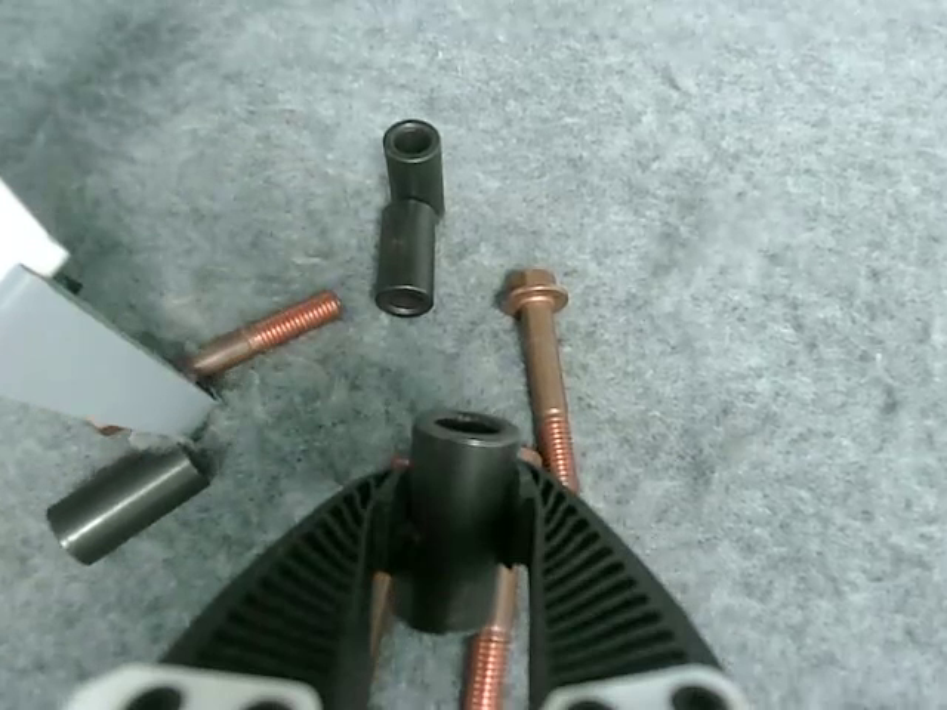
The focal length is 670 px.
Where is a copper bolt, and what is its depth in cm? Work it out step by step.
Position in the image: (534, 295)
Edges: (533, 269), (544, 458)
Apparent span = √((544 − 533)² + (458 − 269)²) = 189 px
Physical span ≈ 5.8 cm
Depth = focal length × physical span / apparent span = 670 × 5.8 / 189 = 20.6 cm
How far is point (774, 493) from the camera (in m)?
0.187
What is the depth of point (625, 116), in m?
0.255
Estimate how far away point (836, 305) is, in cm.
21.8
